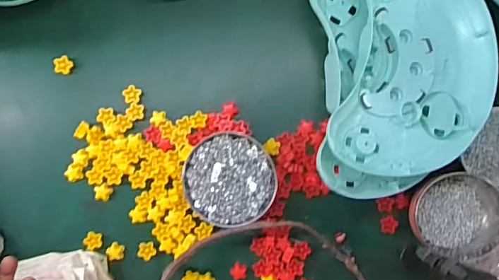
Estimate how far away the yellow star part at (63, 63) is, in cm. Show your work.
Endpoints: (53, 65), (74, 65)
Actual span ≈ 3.3 cm
Span in the image = 74 - 53 = 21 px
Focal length ≈ 450 px
Distance = focal length × actual span / span in the image = 450 × 3.3 / 21 = 70.7 cm
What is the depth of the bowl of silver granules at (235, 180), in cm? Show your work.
Endpoints: (229, 131), (229, 228)
Actual span ≈ 14.3 cm
Span in the image = 228 - 131 = 97 px
Distance = focal length × actual span / span in the image = 450 × 14.3 / 97 = 66.3 cm
